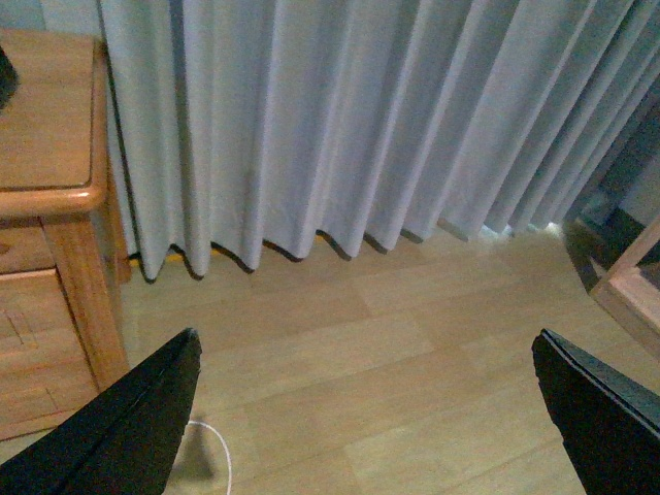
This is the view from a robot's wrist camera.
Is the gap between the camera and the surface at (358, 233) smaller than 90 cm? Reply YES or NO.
NO
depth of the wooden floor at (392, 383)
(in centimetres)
85.7
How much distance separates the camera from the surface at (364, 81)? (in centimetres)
85.8
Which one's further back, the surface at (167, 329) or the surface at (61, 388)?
surface at (167, 329)
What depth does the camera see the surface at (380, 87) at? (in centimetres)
86.8
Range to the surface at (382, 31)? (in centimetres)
79.0
